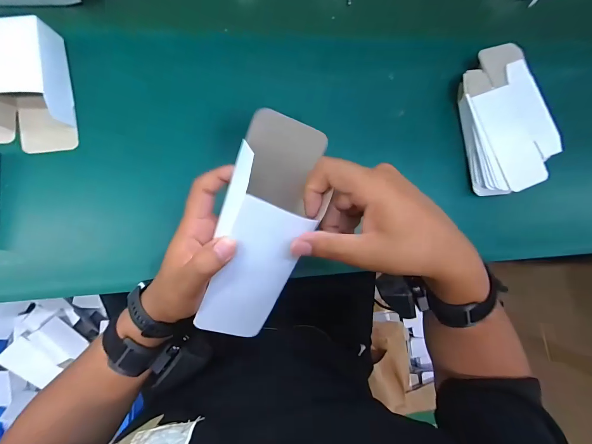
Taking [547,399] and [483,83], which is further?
[547,399]

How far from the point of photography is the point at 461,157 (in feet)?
1.476

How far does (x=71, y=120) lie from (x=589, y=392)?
1173mm

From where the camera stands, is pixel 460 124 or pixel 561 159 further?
pixel 561 159

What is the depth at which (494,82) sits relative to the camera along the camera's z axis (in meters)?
0.418

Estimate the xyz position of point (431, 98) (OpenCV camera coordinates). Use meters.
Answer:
(0.209, -0.190, 0.452)

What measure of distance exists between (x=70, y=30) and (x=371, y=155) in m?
0.472

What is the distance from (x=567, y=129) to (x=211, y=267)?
2.856 ft

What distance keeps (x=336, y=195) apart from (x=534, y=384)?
0.282 m

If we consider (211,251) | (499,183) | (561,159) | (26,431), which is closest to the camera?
(211,251)

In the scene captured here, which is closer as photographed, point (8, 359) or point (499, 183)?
point (499, 183)

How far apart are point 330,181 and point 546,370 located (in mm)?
1004

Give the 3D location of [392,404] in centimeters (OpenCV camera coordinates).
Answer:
(31.0, 58.5, 94.1)

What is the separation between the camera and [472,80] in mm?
415

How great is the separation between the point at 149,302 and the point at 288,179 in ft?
0.541

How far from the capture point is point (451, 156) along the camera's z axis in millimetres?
462

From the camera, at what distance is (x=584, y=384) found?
0.716 m

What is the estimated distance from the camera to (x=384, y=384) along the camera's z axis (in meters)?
0.941

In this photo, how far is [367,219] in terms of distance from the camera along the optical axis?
0.219m

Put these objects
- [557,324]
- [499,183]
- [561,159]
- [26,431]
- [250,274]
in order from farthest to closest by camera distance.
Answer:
[557,324] → [561,159] → [499,183] → [26,431] → [250,274]

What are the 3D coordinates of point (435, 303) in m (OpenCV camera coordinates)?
(0.132, 0.077, 0.278)

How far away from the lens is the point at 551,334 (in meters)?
0.781

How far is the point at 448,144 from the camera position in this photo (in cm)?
46.1
